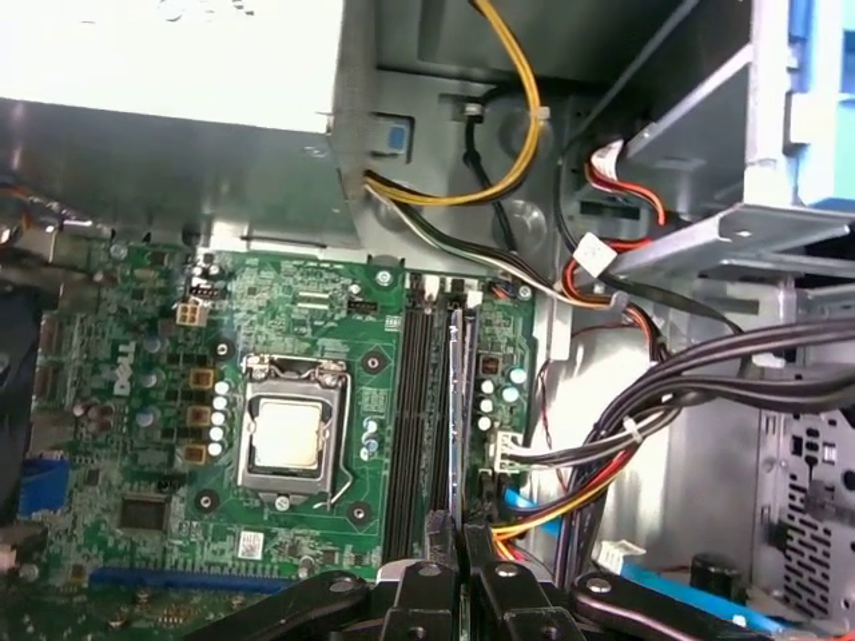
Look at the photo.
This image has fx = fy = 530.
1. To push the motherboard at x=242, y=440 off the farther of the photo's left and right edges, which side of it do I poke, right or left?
Left
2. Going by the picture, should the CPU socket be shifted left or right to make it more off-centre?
Left
